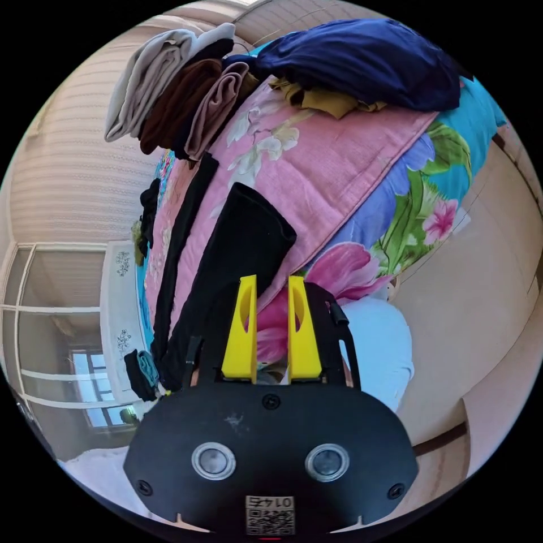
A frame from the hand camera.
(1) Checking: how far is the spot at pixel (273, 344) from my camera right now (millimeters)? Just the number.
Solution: 242
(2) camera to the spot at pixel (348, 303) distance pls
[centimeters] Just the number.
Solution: 18.2
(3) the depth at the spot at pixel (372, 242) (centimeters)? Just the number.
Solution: 12.7
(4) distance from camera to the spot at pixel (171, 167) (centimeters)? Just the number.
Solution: 60.7
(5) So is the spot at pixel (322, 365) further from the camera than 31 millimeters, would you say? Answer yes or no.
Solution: yes
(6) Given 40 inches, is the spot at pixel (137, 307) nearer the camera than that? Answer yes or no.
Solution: no
